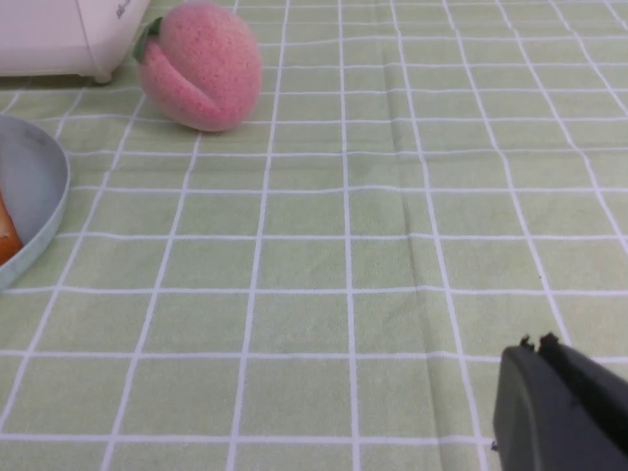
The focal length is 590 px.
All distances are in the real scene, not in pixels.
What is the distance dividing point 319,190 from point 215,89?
0.290ft

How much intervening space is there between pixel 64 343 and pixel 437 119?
0.877 ft

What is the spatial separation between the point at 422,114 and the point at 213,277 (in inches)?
7.62

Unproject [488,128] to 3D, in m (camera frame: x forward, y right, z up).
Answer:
(0.389, 0.113, 0.069)

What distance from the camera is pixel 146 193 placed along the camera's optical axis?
346 mm

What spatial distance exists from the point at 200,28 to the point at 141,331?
0.19m

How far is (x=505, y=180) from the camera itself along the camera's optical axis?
0.35 m

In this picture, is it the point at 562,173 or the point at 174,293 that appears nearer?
the point at 174,293

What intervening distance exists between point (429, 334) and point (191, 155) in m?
0.19

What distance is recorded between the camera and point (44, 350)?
0.863ft

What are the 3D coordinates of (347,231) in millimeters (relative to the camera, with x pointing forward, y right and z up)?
(318, 18, 2)

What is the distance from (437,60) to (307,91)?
10.8 centimetres

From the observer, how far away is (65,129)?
1.307ft

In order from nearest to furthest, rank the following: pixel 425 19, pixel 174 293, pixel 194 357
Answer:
1. pixel 194 357
2. pixel 174 293
3. pixel 425 19

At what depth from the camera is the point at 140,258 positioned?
305 millimetres

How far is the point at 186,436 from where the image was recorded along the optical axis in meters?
0.23

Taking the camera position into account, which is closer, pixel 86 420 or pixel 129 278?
pixel 86 420

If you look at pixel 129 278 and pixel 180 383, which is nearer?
pixel 180 383

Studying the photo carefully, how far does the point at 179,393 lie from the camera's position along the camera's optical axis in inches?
9.67

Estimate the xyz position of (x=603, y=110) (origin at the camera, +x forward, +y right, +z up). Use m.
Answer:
(0.401, 0.192, 0.083)

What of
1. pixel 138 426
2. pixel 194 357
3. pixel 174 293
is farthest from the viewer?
pixel 174 293

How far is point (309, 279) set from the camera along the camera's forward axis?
29.3 centimetres

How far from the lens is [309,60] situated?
0.47 meters
